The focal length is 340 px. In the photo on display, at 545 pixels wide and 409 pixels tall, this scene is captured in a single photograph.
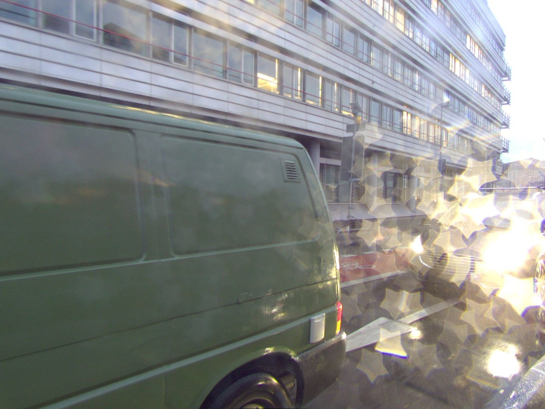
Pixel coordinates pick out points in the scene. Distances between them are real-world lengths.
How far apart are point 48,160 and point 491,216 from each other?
8818mm

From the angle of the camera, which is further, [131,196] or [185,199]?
[185,199]

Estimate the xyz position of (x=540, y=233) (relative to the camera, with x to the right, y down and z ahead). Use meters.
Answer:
(4.10, 0.43, 5.21)

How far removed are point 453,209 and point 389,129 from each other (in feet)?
52.6

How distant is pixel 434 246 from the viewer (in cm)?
546

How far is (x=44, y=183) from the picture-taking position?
1047mm

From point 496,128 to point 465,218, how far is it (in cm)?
4196

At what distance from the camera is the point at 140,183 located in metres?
1.41

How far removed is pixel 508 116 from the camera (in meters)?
45.3

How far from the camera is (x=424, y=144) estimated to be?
25.3 metres

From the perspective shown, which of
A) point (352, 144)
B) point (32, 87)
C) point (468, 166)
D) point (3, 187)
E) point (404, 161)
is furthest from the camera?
point (468, 166)

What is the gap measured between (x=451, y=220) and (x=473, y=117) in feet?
110

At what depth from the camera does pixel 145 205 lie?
125 cm

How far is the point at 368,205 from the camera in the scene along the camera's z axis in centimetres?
2177

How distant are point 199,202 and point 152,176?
0.69 ft

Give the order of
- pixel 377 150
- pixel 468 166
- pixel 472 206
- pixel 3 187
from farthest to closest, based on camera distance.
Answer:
pixel 468 166, pixel 377 150, pixel 472 206, pixel 3 187

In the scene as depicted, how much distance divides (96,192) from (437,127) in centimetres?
3055

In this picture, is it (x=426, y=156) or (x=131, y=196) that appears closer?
(x=131, y=196)

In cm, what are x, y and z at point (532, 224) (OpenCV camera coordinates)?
(422, 31, 551)

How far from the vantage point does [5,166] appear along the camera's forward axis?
1006 mm

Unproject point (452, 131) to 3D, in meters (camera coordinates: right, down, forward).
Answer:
(15.68, -6.18, 29.52)

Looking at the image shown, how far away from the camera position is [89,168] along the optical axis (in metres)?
1.18

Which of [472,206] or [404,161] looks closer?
[472,206]
